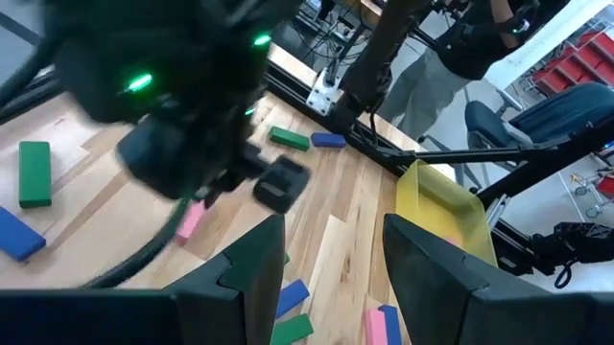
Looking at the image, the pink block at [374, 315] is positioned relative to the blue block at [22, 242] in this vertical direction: down.
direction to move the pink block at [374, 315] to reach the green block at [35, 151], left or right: left
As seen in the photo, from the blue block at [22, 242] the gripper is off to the right.
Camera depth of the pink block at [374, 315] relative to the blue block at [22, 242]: farther.
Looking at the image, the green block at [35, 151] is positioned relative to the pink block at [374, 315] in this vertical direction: up.
